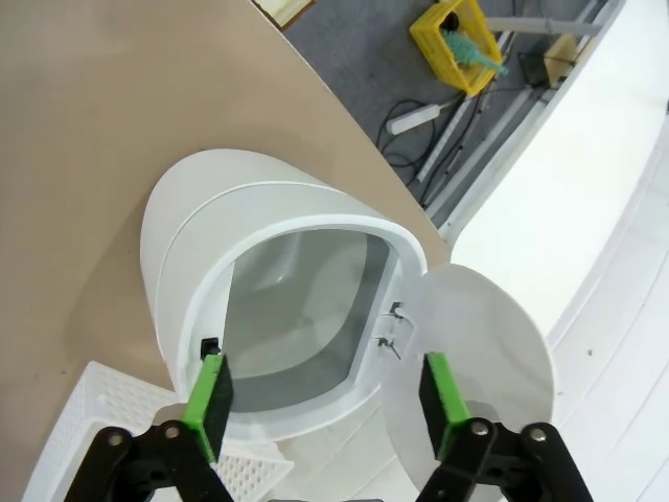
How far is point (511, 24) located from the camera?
3.613 feet

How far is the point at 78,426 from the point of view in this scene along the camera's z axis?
0.20 meters

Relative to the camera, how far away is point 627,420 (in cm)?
88.9

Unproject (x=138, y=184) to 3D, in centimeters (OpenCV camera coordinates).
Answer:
(-12.9, -5.0, 22.3)

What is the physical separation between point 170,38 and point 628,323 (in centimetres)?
142.8

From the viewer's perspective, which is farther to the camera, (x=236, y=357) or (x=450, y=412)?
(x=236, y=357)

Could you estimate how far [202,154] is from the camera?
0.23 m

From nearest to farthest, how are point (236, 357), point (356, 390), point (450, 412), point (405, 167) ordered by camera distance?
point (450, 412)
point (356, 390)
point (236, 357)
point (405, 167)

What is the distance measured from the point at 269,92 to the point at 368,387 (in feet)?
0.67

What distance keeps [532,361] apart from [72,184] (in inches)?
10.37

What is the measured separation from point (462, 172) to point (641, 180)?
859 mm

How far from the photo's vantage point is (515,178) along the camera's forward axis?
457 millimetres

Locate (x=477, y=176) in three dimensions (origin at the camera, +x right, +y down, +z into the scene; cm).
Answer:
(71.7, -43.1, 180.5)

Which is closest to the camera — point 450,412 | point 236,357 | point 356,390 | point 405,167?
point 450,412

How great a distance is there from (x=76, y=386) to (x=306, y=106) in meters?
0.29

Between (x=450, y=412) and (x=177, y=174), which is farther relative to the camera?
(x=177, y=174)

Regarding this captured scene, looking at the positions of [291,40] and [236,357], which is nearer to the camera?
[236,357]

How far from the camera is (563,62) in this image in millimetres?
1562

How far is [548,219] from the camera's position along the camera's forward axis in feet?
1.84

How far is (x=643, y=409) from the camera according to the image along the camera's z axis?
0.86 meters

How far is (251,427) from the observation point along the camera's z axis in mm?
186

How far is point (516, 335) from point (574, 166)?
569 mm

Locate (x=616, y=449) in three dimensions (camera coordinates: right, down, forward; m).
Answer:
(0.905, 0.606, 0.872)
